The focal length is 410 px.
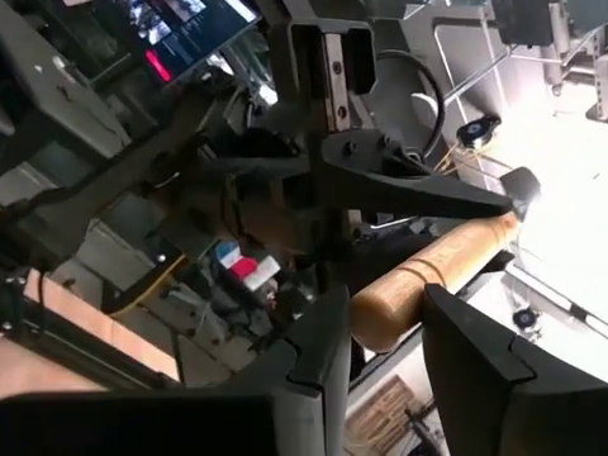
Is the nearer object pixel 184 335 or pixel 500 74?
pixel 500 74

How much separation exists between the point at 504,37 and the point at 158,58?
2.012 metres

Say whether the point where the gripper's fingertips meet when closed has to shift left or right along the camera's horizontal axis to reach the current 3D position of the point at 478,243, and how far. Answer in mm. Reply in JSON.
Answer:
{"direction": "right", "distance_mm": 36}

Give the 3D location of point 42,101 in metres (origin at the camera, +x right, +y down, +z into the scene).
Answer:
(-0.519, -0.252, 0.876)

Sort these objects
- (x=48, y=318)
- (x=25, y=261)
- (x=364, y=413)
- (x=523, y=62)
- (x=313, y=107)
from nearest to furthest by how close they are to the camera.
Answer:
(x=313, y=107), (x=25, y=261), (x=48, y=318), (x=523, y=62), (x=364, y=413)

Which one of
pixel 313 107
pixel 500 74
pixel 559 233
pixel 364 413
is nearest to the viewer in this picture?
pixel 313 107

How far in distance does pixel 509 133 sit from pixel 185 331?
3.129m

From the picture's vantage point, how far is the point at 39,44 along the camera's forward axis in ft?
3.825

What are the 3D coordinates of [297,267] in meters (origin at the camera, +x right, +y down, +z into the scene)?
(-0.003, 0.018, 0.191)

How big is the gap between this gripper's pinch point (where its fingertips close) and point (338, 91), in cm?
11.4

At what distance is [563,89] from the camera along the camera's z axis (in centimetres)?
240.9

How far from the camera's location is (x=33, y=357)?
567mm

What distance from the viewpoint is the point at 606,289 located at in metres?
2.863

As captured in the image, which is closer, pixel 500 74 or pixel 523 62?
pixel 523 62

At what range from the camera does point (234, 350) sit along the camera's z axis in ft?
12.282

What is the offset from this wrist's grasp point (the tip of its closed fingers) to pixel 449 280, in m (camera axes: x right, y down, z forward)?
(0.019, -0.003, 0.009)

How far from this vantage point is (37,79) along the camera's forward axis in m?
0.948

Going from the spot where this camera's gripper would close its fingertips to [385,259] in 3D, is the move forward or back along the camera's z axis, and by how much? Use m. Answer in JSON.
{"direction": "forward", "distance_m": 0.057}

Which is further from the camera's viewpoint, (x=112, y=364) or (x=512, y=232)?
(x=112, y=364)

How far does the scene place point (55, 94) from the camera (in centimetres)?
97.6

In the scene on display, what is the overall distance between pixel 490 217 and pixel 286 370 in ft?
0.388

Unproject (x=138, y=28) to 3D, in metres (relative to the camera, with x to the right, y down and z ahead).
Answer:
(-0.432, -0.527, 1.128)

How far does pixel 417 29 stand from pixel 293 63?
370.2 cm

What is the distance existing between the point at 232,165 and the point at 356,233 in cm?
9.3

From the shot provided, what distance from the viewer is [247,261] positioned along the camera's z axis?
2434 millimetres

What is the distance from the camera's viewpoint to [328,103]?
0.184 meters

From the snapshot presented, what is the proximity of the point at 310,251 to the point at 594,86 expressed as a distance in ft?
9.010
